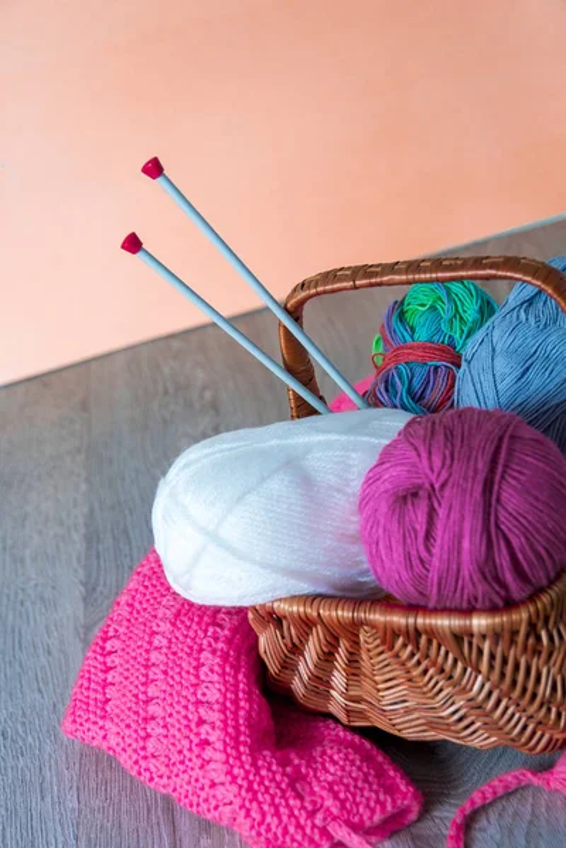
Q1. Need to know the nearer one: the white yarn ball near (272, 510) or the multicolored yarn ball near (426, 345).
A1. The white yarn ball.

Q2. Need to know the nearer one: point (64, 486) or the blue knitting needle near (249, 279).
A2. The blue knitting needle near (249, 279).

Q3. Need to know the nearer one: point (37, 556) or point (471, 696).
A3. Point (471, 696).

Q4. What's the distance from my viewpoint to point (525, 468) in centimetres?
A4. ~70.0 centimeters.

